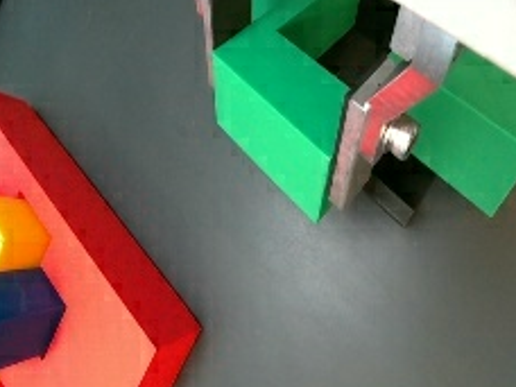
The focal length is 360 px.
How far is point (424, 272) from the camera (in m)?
0.197
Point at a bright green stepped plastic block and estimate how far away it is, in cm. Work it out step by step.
Location: (274, 98)
Edge pixels: (213, 59), (340, 82)
Apparent span = √((340 − 213)² + (82 − 59)²) = 129 px
Real span ≈ 5.6 cm
Depth = focal length × real span / apparent span = 360 × 5.6 / 129 = 15.6 cm
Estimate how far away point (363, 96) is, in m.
0.111
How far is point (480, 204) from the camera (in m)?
0.155
